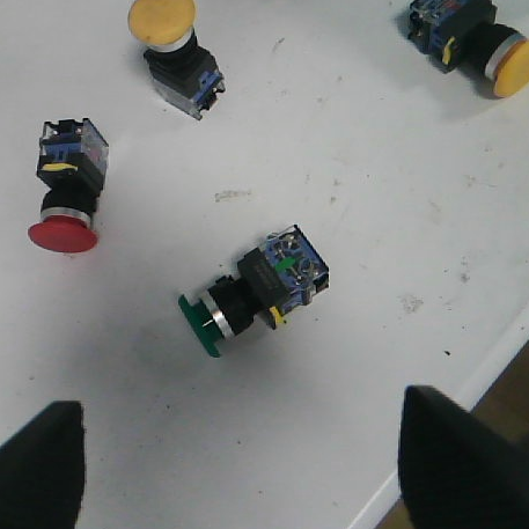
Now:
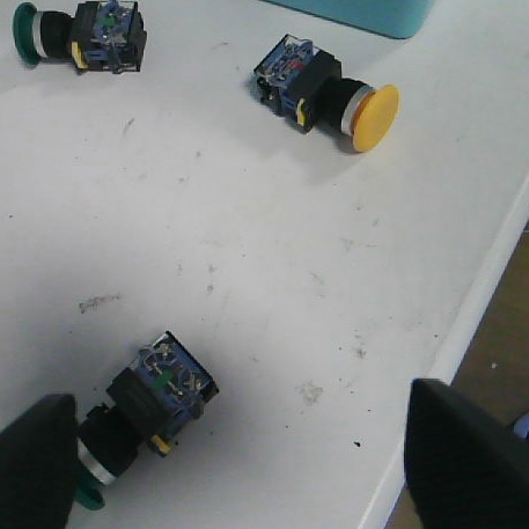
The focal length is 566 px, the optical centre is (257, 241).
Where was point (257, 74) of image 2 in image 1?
[412, 9]
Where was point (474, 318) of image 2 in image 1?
out of view
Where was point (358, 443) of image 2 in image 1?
[448, 352]
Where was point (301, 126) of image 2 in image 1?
[444, 65]
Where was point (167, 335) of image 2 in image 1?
[294, 228]
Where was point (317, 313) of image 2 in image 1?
[429, 236]
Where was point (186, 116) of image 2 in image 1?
[334, 41]
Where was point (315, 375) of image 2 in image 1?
[417, 289]
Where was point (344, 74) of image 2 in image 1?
[497, 20]
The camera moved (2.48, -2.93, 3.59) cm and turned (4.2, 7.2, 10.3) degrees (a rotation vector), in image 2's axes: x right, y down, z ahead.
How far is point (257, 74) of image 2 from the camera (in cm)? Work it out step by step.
Same point in image 1: (412, 9)
Lens distortion: small
Corrected for the turn = (412, 9) rotated by (-4.2, -7.2, -10.3) degrees = (297, 44)
Shift in x = 297 - 257 = 40 px
Pixels from centre = 297 - 257 = 40 px
Depth = (focal length * move right - pixels from centre * move ahead) / shift = (566 * 2.48 - 40 * 3.59) / 40 = (1403.68 - 143.6) / 40 = 1260.08 / 40 = 31.5 cm
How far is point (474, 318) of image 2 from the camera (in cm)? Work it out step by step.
Same point in image 1: out of view, so can't triangulate
Estimated depth ~ 28.2 cm
